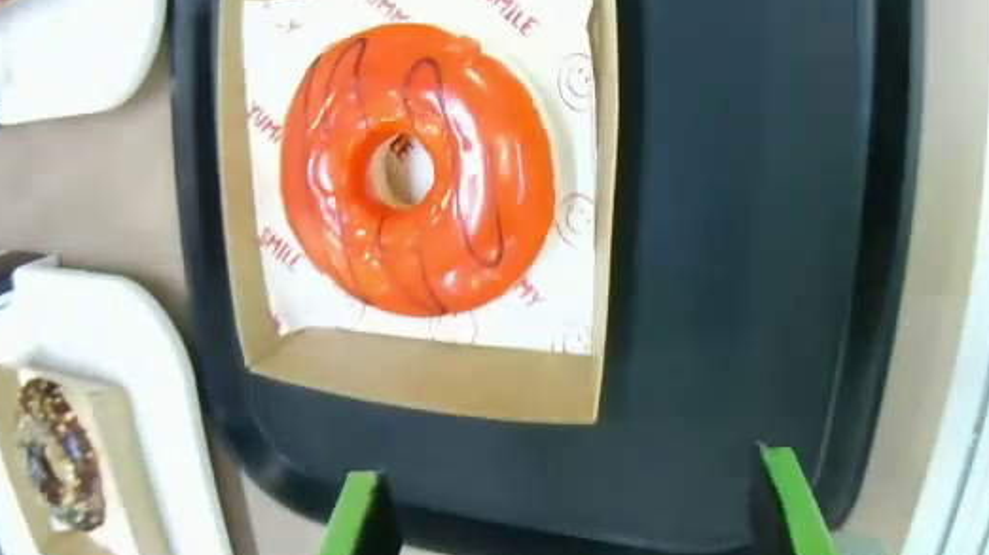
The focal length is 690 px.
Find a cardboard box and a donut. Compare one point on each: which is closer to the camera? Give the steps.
Cardboard box: at (527, 387), depth ≈ 23.4 cm
Donut: at (444, 254), depth ≈ 21.2 cm
Comparison: 21.2 < 23.4
Answer: donut
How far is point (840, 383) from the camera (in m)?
0.221
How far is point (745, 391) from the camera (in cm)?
23.1
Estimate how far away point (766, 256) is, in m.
0.218
